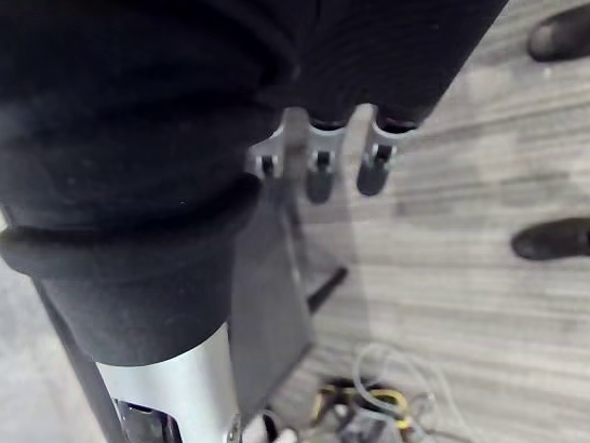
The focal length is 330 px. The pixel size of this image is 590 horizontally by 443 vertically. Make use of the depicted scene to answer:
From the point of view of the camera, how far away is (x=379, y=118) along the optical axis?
10.4 centimetres

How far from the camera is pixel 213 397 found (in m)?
0.07

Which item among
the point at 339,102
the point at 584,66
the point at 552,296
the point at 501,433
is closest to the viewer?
the point at 339,102

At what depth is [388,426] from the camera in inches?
33.82

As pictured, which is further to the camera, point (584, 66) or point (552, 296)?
point (552, 296)

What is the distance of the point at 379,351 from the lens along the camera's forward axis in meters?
0.84

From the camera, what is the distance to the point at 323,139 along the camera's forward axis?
130 mm

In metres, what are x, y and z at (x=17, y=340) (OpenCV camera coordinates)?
(-0.226, 0.097, 0.264)

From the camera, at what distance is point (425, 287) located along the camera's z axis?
705 millimetres

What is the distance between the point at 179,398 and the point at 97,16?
0.07m

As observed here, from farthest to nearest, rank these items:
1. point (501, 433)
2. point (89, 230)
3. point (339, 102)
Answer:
point (501, 433)
point (339, 102)
point (89, 230)

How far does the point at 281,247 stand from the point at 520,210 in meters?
0.41

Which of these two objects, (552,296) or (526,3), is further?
(552,296)

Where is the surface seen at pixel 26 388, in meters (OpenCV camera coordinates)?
(-0.223, 0.139, 0.268)

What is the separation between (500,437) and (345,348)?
38.7 centimetres

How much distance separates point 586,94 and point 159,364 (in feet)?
2.05

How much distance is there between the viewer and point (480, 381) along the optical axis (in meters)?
0.71

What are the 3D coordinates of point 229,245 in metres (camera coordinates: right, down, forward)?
(-0.013, 0.005, 0.065)

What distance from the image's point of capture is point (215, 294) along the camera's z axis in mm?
67

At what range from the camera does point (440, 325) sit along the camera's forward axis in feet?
2.36

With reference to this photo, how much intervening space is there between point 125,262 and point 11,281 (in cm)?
29.4

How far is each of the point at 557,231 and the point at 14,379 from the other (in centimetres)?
70.0
